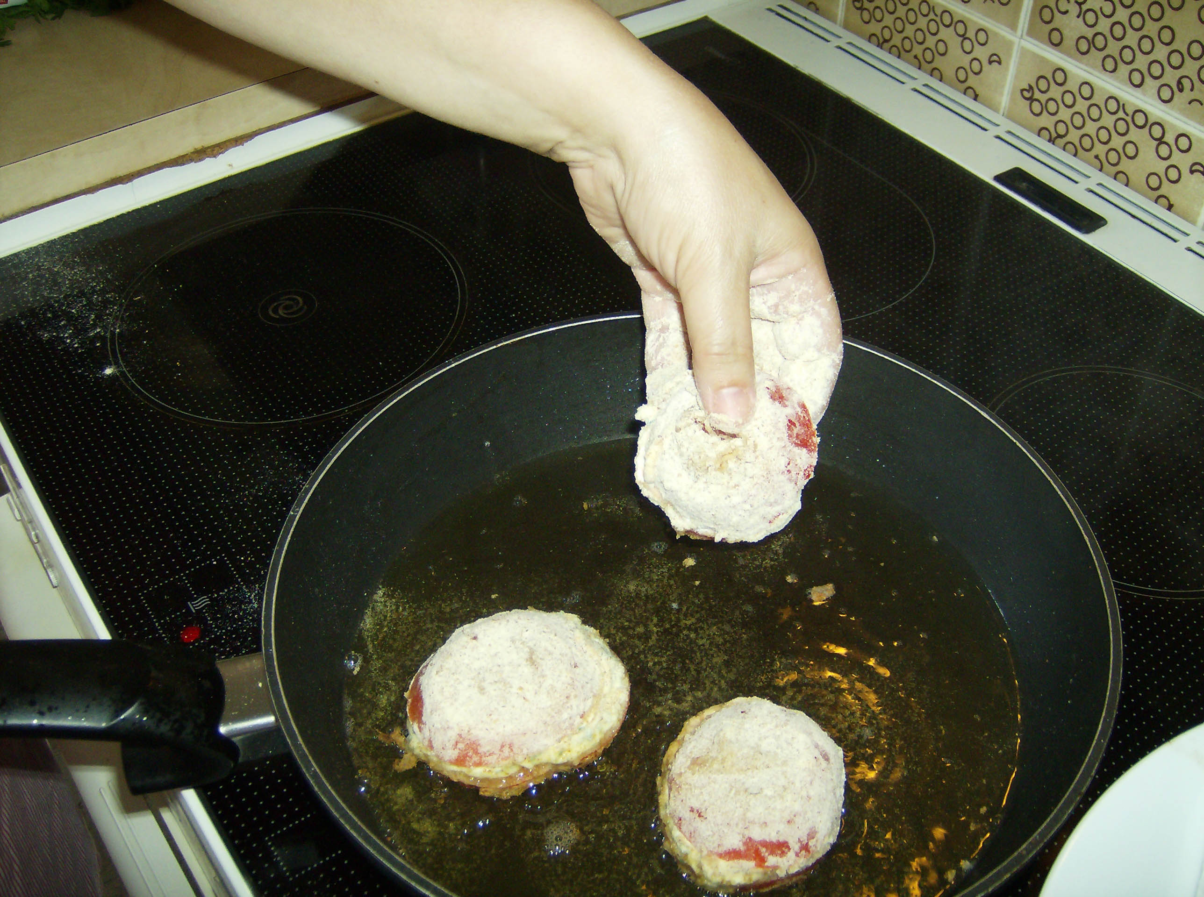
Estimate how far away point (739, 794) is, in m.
0.41
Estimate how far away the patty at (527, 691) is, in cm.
45.4
